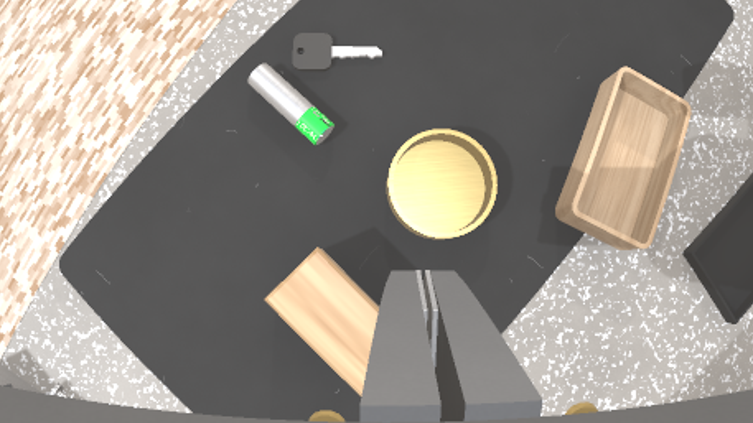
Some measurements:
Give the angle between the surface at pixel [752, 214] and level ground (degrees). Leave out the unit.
0
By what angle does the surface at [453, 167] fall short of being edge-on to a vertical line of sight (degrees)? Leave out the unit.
90
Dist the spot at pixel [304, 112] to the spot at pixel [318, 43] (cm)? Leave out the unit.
4
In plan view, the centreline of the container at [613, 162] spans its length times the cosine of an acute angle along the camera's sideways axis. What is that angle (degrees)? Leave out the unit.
65
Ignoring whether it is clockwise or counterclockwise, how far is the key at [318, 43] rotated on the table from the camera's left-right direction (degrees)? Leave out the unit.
1
